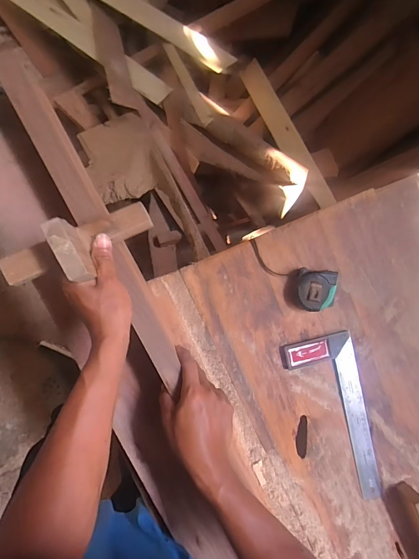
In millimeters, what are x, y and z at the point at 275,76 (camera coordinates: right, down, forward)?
(217, -637, 1068)

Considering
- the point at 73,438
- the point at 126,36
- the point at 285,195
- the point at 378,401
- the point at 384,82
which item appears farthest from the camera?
the point at 126,36

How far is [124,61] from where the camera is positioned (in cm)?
110.2

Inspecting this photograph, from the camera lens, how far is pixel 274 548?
1.224 ft

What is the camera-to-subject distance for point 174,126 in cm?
105.6

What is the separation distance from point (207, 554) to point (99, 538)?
169 mm

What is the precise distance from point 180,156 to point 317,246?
60.2cm

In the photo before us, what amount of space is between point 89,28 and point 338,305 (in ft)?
3.948

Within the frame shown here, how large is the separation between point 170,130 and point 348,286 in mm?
750

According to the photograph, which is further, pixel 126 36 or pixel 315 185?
pixel 126 36

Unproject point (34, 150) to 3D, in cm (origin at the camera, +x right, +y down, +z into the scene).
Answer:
(-21.5, -16.3, 46.5)

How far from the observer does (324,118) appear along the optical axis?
40.30 inches

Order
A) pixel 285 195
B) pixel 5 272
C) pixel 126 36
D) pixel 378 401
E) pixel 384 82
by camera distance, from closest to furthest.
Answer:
pixel 5 272 → pixel 378 401 → pixel 285 195 → pixel 384 82 → pixel 126 36

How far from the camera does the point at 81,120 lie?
1203 mm

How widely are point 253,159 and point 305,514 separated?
2.779ft

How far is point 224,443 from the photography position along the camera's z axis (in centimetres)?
43.0

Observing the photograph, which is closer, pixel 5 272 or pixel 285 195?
pixel 5 272

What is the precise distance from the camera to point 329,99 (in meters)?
1.002

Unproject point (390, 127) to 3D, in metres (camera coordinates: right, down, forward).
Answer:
(0.560, -0.467, 0.996)

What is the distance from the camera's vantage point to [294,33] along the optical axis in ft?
3.346

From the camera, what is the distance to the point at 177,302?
569 millimetres

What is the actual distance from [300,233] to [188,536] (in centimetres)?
51.6

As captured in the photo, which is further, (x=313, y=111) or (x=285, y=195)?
(x=313, y=111)
